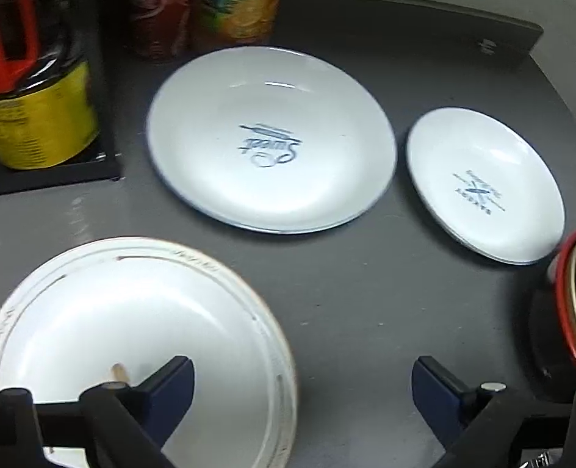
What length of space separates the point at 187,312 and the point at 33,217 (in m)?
0.14

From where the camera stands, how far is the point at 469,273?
353 millimetres

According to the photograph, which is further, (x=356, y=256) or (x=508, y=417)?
(x=356, y=256)

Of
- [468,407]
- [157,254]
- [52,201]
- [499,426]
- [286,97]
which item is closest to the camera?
[499,426]

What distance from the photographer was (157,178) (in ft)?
1.12

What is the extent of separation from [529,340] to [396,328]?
12.5 centimetres

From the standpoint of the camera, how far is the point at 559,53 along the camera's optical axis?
0.61 meters

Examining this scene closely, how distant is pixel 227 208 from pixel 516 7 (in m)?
0.50

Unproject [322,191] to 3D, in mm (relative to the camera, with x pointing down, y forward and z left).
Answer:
(-33, 357, -27)

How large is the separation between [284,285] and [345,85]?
19.0 cm

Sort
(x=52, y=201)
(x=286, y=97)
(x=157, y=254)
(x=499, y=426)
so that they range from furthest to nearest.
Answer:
(x=286, y=97)
(x=52, y=201)
(x=157, y=254)
(x=499, y=426)

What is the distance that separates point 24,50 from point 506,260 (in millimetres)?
385

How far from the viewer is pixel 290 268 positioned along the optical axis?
325mm

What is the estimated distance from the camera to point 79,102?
27.6cm

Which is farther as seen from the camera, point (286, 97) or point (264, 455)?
point (286, 97)

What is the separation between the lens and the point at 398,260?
346 mm

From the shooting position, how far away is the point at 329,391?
28.5 cm

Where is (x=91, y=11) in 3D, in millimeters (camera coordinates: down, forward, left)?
(-120, 207, 105)

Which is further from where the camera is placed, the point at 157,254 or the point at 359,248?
the point at 359,248

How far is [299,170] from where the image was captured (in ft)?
1.20

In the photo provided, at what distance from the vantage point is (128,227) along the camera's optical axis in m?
0.32

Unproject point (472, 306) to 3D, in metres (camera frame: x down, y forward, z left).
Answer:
(0.057, 0.338, -0.147)

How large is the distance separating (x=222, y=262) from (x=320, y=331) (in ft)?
0.27
